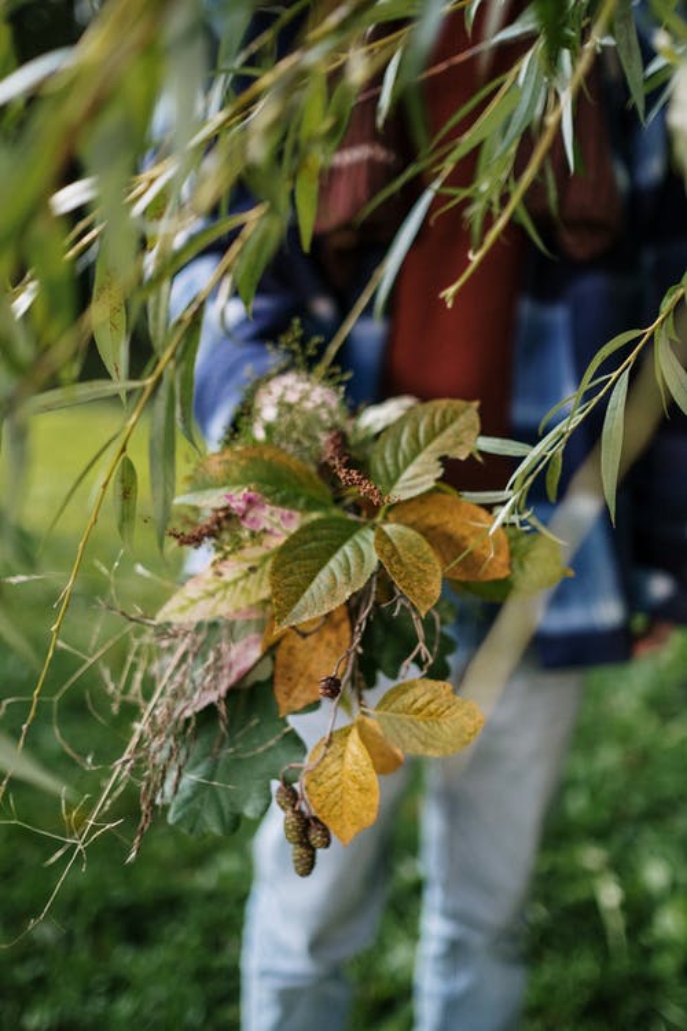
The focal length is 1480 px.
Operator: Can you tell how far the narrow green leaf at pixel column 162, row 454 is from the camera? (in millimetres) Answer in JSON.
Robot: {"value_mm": 918}
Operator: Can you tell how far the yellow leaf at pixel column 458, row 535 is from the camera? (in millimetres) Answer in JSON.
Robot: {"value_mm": 1031}
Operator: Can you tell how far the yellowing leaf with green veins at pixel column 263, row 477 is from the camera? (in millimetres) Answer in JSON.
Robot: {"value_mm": 1041}
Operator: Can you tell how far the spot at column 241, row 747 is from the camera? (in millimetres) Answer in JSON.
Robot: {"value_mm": 1060}
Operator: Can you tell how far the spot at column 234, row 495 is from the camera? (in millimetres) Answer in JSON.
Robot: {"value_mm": 1036}
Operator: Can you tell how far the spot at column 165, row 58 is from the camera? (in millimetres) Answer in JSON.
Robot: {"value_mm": 682}
